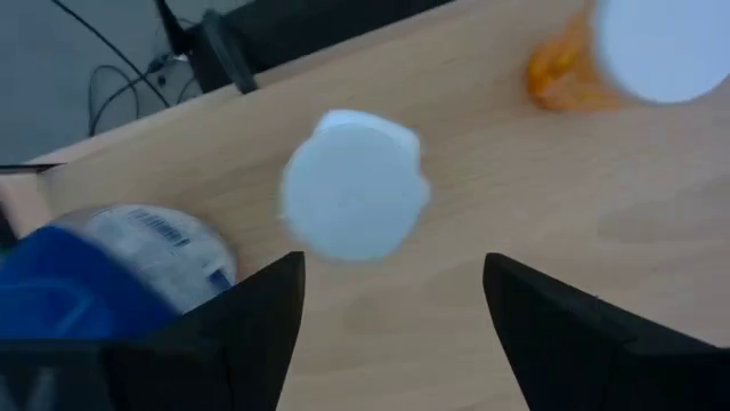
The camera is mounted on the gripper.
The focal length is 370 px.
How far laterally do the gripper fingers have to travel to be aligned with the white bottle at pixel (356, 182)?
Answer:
Left: 1.3 centimeters
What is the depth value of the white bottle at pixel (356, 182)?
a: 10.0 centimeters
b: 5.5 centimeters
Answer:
a
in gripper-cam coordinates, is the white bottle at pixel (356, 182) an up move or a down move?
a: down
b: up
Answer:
b
